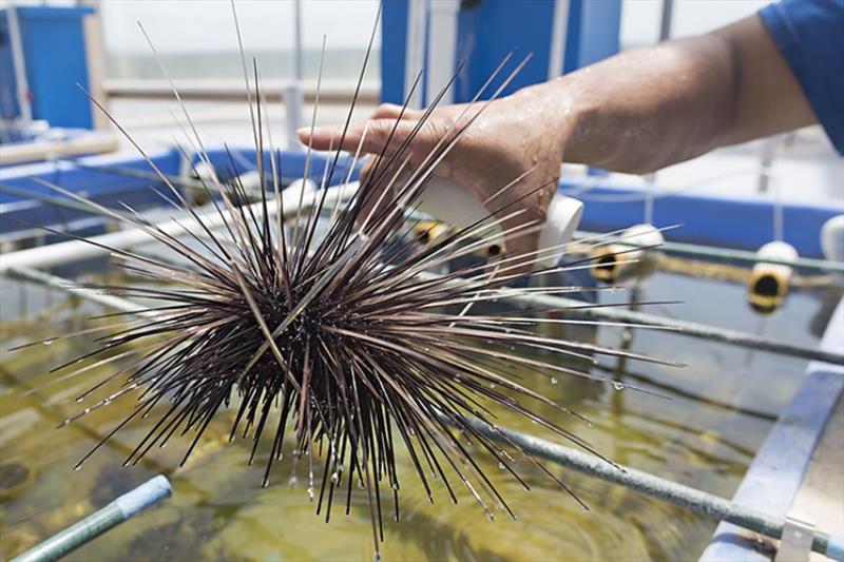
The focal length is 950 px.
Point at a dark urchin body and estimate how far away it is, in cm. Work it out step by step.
Location: (331, 330)
Opposite edges: (103, 288), (593, 376)
Apparent span = sqrt((593 - 103)^2 + (376 - 288)^2) = 498 px
Real span ≈ 28.6 cm
Distance from the camera = focal length * real span / apparent span = 950 * 28.6 / 498 = 54.6 cm
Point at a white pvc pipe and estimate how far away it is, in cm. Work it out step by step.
Location: (472, 212)
Opposite edges: (421, 197), (573, 229)
Apparent span = sqrt((573 - 421)^2 + (229 - 197)^2) = 155 px
Real span ≈ 11.2 cm
Distance from the camera = focal length * real span / apparent span = 950 * 11.2 / 155 = 68.6 cm
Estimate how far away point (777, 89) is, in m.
0.90
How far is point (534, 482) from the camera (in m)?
0.89
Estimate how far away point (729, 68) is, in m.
0.85
